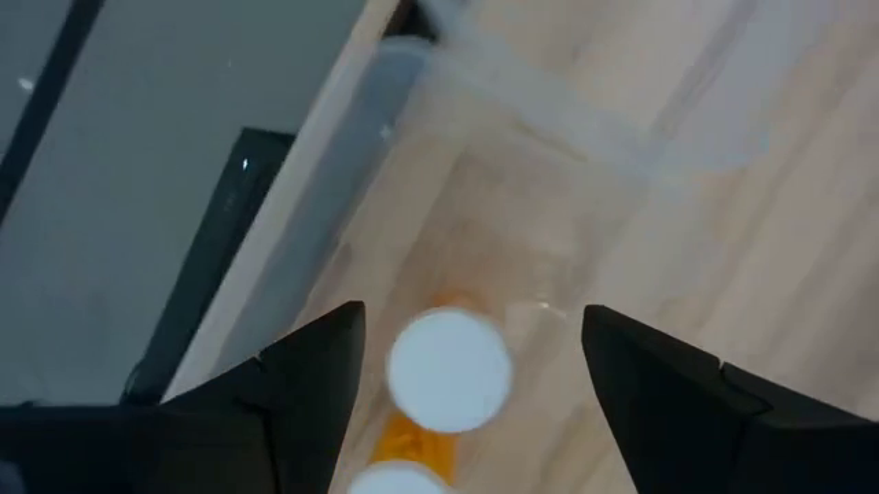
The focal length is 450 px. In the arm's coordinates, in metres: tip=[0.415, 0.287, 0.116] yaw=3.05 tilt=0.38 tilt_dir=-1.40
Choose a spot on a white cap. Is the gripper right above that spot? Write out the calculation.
White cap: pixel (449, 364)
Spot straight below the gripper: (487, 293)
Gap right in the picture ≈ -0.012 m
Gap up in the picture ≈ -0.018 m
Picture right, in the arm's axes = (cos(yaw), sin(yaw)) = (cos(3.05), sin(3.05)) = (-0.996, 0.091)
Picture up, in the arm's axes = (-sin(yaw), cos(yaw)) = (-0.091, -0.996)
Move = gap right × picture right + gap up × picture up = -0.012 × (-0.996, 0.091) + (-0.018) × (-0.091, -0.996) = (0.014, 0.017) m
Goal = tip + move = (0.415, 0.287) + (0.014, 0.017) = (0.429, 0.304) m
Distance to move = √(0.014² + 0.017²) = 0.022 m
Lined up (within 0.02 m)? 0.022 ≥ 0.02, so no
